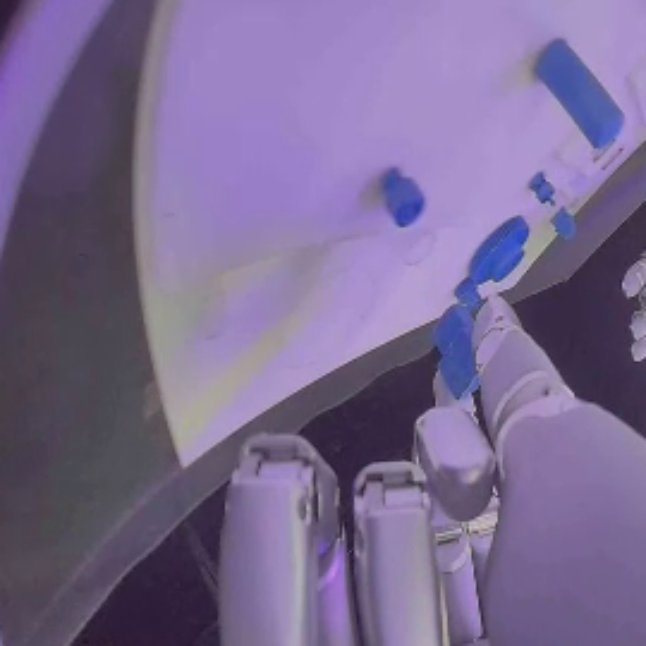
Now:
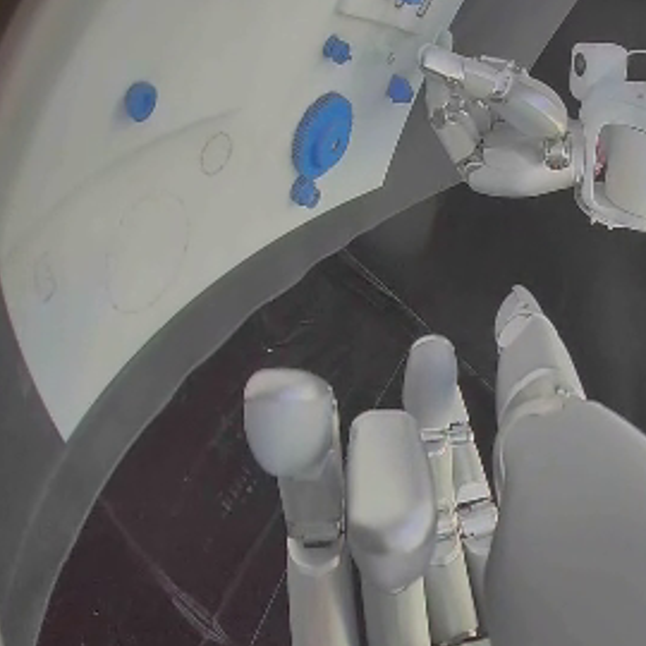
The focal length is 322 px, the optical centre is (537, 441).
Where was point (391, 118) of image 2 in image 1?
[543, 241]
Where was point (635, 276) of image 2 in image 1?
out of view
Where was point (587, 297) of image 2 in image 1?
out of view
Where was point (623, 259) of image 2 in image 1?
out of view
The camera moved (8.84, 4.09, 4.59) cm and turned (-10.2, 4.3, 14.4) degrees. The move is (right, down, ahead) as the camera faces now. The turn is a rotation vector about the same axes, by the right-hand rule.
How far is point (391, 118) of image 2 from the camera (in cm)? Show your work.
In image 1: (543, 241)
Lens distortion: too large to triangulate
Depth ≈ 26.5 cm
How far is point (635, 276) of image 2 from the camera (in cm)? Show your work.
In image 1: out of view, so can't triangulate
Depth ≈ 111.8 cm
